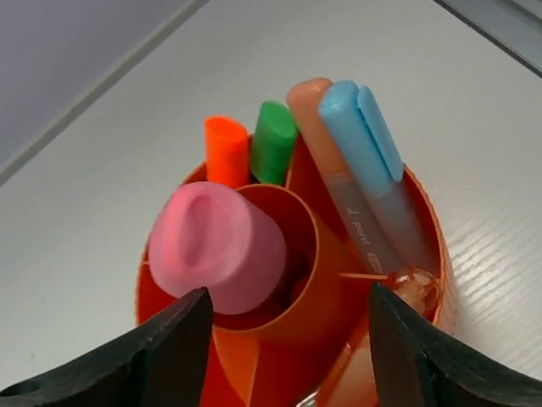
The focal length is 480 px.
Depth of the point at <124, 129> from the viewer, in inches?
The point at <124, 129> sits about 17.2 inches away.

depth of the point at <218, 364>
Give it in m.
0.253 meters from the camera.

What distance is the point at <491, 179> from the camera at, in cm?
Looks like 28.0 centimeters.

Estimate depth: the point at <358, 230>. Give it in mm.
Its depth is about 207 millimeters.

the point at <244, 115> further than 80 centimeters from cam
No

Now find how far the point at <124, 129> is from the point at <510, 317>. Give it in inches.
About 13.5 inches, straight-line.

